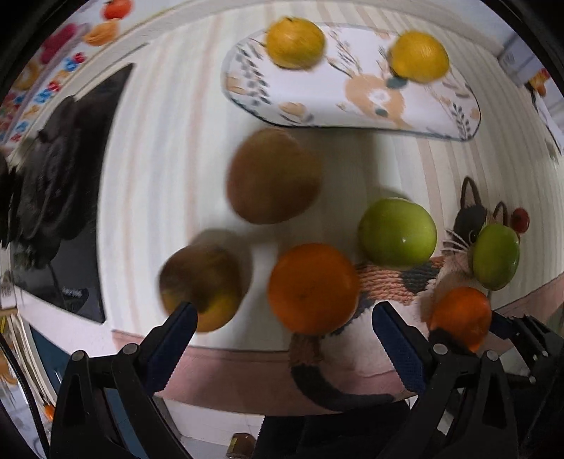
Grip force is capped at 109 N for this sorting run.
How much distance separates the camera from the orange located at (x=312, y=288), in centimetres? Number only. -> 12.5
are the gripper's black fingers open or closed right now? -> open
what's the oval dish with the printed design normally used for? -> holding or serving food
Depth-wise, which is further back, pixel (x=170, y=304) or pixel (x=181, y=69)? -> pixel (x=181, y=69)
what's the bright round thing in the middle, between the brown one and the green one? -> It's an orange.
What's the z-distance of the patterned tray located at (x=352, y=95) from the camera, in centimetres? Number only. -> 16.3
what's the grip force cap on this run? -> 109 N
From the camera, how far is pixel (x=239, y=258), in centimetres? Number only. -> 17.5
